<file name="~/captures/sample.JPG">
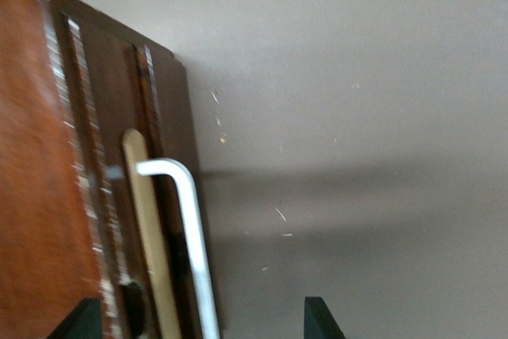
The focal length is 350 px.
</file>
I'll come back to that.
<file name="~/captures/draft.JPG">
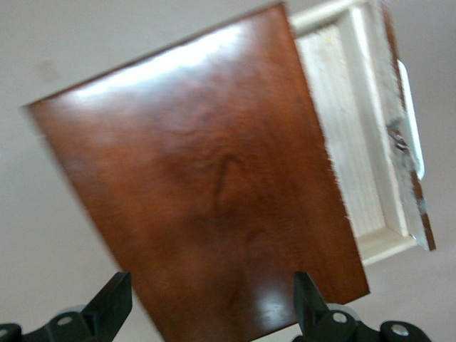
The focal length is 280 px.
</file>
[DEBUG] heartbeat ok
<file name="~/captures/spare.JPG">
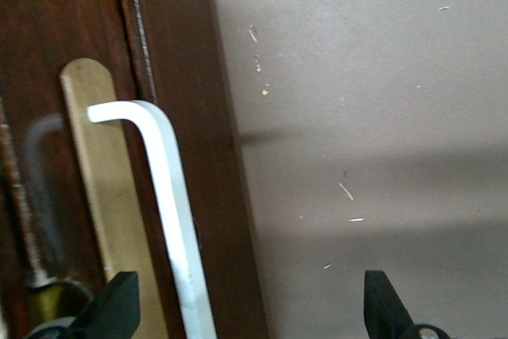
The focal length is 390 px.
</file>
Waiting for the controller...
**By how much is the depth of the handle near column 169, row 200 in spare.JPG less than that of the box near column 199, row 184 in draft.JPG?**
12.0 centimeters.

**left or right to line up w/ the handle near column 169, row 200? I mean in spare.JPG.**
Left.

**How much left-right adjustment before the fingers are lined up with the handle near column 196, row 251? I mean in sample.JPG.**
Left: 0.8 centimeters.

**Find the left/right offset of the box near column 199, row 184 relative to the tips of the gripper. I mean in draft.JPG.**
Left: 2.1 centimeters.

